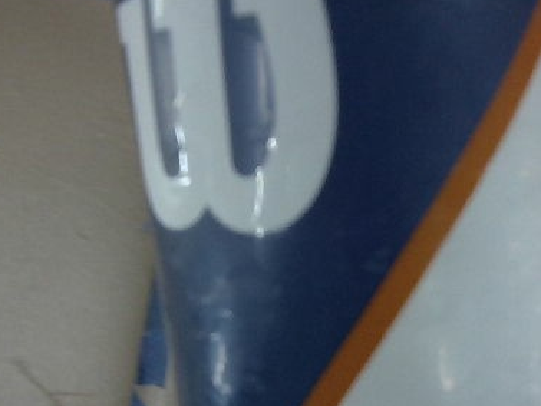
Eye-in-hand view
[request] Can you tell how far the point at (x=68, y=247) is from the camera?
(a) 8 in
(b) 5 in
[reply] a
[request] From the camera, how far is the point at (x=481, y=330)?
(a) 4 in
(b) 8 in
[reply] a
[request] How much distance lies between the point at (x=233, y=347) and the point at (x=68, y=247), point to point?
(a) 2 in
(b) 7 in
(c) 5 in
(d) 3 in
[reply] c
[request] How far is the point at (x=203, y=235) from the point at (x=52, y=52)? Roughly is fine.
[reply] 5 in
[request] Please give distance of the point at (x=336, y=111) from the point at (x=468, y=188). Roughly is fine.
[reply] 1 in
